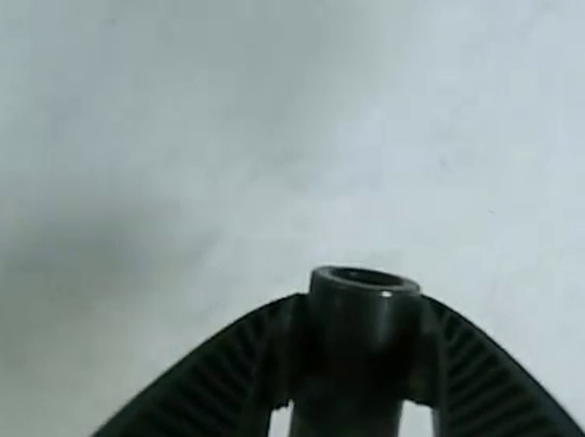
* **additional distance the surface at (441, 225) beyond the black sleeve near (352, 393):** 2.5 inches
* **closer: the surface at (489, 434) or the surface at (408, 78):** the surface at (489, 434)
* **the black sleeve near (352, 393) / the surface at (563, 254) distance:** 3.6 inches
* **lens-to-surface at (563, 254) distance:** 7.3 inches
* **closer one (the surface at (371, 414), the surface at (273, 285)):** the surface at (371, 414)
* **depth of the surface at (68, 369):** 7.6 inches
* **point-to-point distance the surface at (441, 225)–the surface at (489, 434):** 3.9 inches
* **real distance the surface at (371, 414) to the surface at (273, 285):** 2.8 inches
